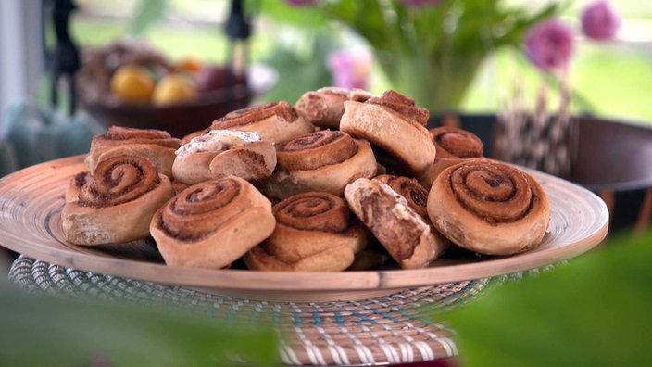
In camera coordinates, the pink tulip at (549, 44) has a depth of 133.1 cm.
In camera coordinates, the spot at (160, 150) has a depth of 80.5 cm.
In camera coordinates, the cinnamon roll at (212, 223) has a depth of 71.1 cm.
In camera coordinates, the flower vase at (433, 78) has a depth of 152.5 cm.
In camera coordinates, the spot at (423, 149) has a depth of 78.6 cm.
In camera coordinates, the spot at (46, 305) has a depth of 43.8 cm.
